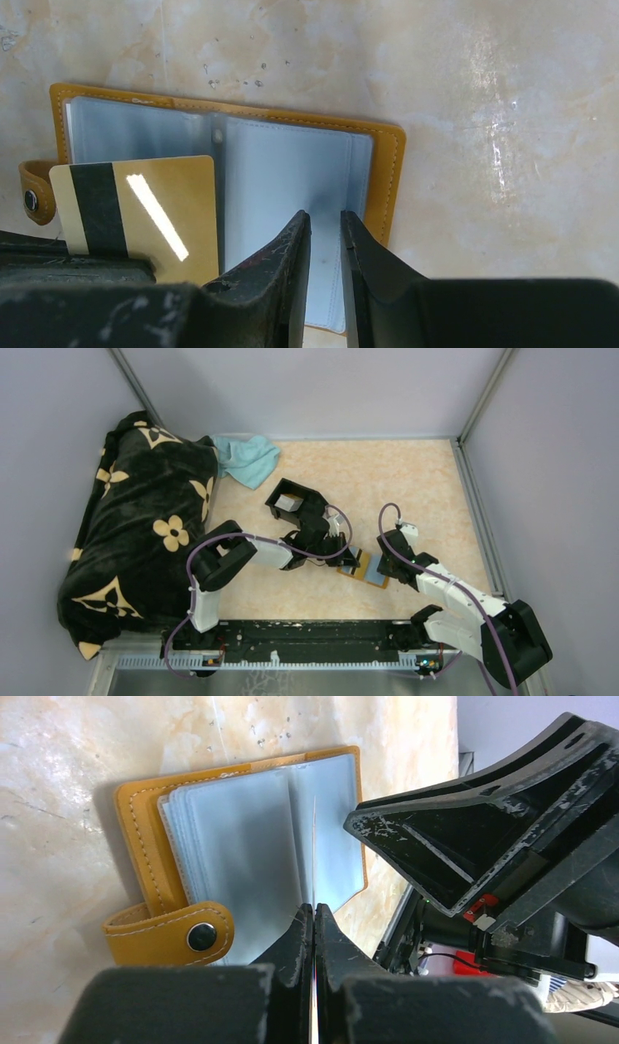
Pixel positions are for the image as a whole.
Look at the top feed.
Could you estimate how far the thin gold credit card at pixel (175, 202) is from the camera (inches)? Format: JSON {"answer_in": 5.7}
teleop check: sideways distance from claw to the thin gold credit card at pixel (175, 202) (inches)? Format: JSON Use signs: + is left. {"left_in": 2.4}
